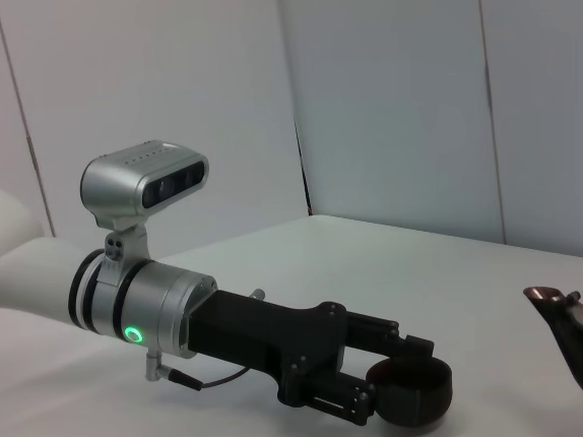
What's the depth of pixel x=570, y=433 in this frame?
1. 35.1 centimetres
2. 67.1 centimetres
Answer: 1. 35.1 centimetres
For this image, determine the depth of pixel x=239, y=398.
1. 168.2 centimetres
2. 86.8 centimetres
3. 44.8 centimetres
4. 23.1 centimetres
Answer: 3. 44.8 centimetres
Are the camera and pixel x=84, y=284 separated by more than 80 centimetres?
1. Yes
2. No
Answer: 2. No
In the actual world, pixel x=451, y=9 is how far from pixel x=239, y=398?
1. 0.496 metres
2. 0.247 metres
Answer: 1. 0.496 metres
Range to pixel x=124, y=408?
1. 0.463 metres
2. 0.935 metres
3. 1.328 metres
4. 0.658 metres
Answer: 1. 0.463 metres
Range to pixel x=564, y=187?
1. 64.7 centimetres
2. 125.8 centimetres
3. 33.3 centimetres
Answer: 1. 64.7 centimetres
